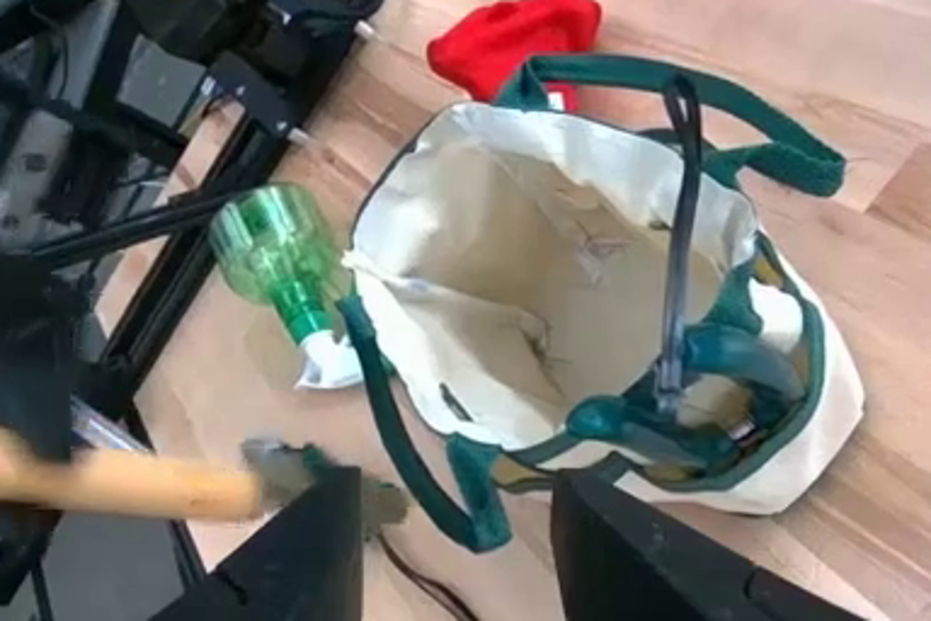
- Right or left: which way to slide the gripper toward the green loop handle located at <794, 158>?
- right
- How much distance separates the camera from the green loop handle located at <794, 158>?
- 0.248 meters
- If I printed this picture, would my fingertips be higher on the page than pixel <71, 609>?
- yes
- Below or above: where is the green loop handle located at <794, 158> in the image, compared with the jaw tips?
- above
